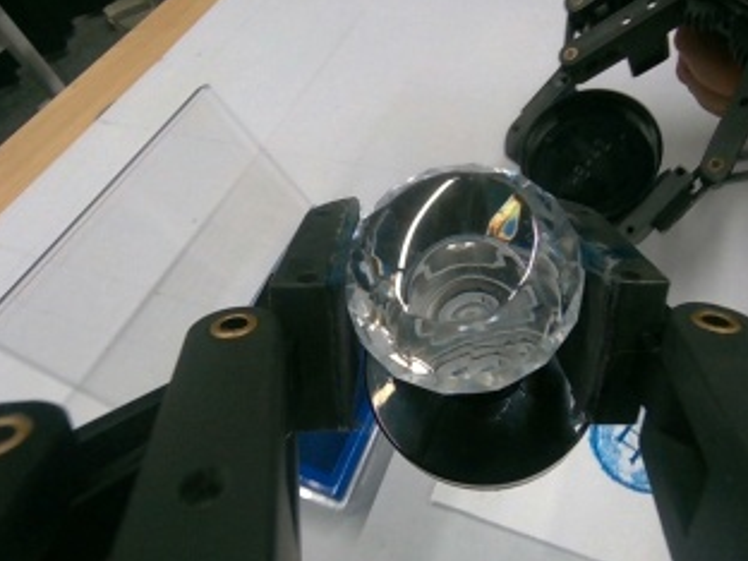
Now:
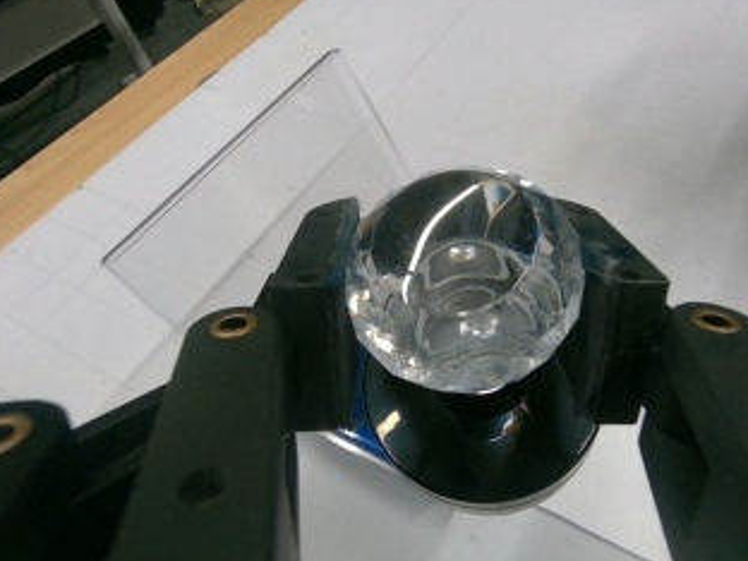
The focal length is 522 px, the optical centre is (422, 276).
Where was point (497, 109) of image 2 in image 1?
[392, 117]
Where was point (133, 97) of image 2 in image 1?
[29, 135]
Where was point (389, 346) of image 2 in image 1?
moved
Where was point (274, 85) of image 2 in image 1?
[171, 113]
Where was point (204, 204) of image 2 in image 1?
[81, 258]
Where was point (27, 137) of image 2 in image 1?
out of view
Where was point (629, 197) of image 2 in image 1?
hidden
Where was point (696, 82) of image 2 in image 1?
hidden
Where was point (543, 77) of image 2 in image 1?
[435, 81]
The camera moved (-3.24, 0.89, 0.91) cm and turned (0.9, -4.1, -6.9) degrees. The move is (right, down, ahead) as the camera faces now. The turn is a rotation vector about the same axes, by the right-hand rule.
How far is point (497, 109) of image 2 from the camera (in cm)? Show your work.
Match in image 1: (392, 117)
Lens distortion: small
Corrected for the turn = (392, 117) rotated by (-0.9, 4.1, 6.9) degrees = (448, 126)
Parallax in x = 448 - 497 = -49 px
Pixels from centre = 448 - 422 = 26 px
Depth = (focal length * move right - pixels from centre * move ahead) / parallax = (522 * (-3.24) - 26 * 0.91) / (-49) = (-1691.28 - 23.66) / (-49) = -1714.94 / (-49) = 35.0 cm
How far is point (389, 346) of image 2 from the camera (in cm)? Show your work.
Match in image 1: it moved, so can't triangulate
Depth by eye ~ 8.4 cm
